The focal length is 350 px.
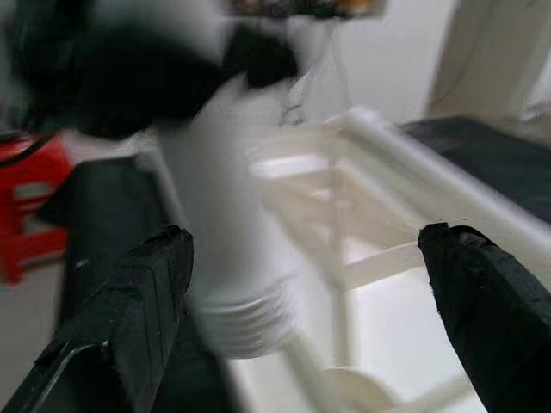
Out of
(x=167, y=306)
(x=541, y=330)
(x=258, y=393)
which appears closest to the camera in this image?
(x=541, y=330)

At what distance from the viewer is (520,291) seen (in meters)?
0.067

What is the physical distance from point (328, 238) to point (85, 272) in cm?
22.4

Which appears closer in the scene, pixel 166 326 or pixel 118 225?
pixel 166 326

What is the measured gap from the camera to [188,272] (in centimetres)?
10.1

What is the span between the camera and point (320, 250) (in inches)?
12.46

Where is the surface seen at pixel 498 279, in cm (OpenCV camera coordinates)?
(4.6, 1.5, 7.1)

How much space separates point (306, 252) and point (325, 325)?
84 millimetres

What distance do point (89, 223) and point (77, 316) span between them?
350 millimetres

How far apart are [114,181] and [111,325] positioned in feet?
1.419

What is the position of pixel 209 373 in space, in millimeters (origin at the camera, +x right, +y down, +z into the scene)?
(-44, 111, 225)

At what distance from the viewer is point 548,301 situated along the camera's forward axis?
64 millimetres

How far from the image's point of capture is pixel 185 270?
99mm

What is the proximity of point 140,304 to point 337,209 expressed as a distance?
1.082ft

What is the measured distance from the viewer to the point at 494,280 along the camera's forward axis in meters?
0.071

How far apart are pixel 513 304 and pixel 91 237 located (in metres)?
0.368

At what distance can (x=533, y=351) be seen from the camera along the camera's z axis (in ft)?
0.200

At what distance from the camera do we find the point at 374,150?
19.57 inches

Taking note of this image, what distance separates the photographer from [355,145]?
0.523 meters

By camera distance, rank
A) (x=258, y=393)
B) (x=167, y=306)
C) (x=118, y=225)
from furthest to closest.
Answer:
(x=118, y=225) > (x=258, y=393) > (x=167, y=306)

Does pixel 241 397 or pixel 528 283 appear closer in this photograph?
pixel 528 283

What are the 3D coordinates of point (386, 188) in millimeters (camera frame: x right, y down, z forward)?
(135, -20, 424)
